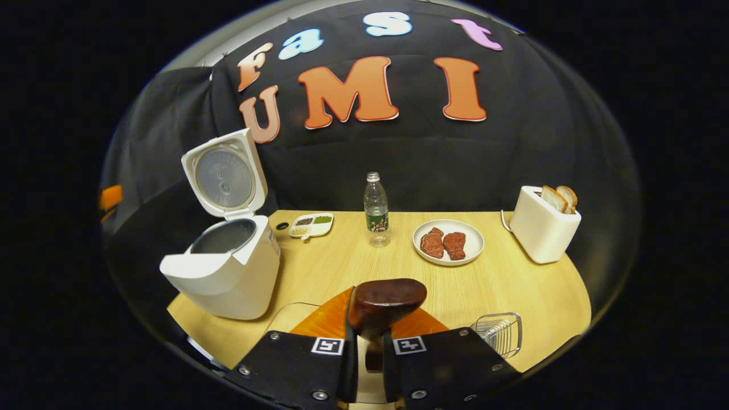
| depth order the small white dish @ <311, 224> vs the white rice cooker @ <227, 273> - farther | the small white dish |
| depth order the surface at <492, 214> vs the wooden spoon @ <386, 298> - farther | the surface at <492, 214> |
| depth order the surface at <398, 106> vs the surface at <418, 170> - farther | the surface at <418, 170> |
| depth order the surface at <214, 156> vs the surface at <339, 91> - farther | the surface at <339, 91> |
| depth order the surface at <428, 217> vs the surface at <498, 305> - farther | the surface at <428, 217> |
